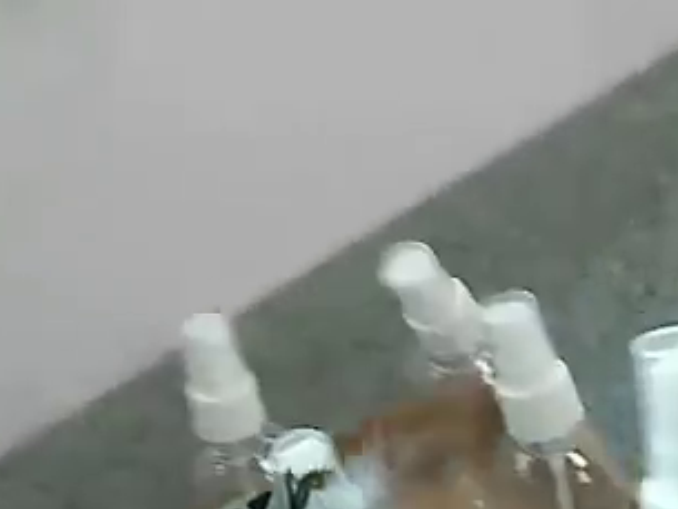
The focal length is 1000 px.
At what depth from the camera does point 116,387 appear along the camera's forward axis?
0.51m

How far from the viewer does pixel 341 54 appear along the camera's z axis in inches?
20.51

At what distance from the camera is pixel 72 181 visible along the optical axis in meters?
0.47

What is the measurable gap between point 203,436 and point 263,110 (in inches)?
8.98

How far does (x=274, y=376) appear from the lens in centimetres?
48.4

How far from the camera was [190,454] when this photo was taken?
46.1cm

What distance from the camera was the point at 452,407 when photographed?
42.6 centimetres

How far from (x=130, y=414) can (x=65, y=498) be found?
0.171 feet

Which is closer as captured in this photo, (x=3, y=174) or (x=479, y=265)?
(x=3, y=174)

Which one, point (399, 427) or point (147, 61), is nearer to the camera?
point (399, 427)

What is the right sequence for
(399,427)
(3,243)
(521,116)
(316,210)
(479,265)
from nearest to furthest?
(399,427), (3,243), (479,265), (316,210), (521,116)

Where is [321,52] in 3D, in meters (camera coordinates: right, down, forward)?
(-0.009, -0.101, 0.514)

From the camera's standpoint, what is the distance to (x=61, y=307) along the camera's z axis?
1.618ft

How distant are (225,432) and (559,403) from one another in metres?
0.11

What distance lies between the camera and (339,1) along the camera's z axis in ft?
1.67

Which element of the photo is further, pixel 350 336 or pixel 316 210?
pixel 316 210

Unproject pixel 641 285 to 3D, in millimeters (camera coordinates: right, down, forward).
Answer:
(140, 15, 470)

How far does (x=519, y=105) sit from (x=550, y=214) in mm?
104

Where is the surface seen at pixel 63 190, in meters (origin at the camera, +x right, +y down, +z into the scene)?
(-0.128, -0.030, 0.469)

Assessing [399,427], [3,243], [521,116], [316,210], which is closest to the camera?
[399,427]

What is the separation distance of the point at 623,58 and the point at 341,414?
1.027 feet

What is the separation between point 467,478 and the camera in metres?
0.41

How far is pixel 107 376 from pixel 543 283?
0.23 metres
